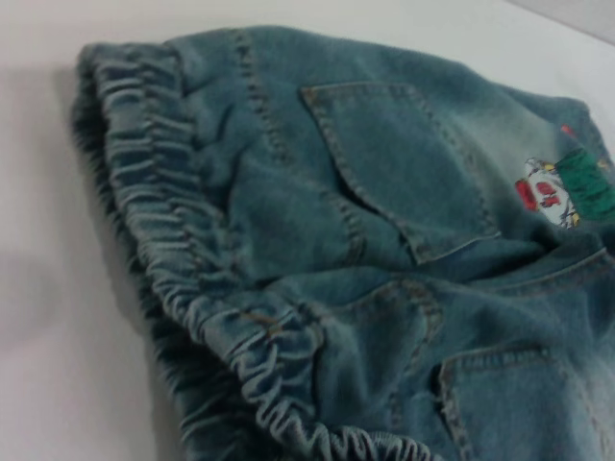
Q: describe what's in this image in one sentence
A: A blue denim garment with a gathered elastic waistband, patch pockets and a colorful cartoon-like design lies on a white surface.
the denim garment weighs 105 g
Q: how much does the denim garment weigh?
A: 105 g
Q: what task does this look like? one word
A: folding
Q: Tell me: the ruffled waist at 182,279 or the point at 563,181, which is nearer the camera?
A: The ruffled waist at 182,279.
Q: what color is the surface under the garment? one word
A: white
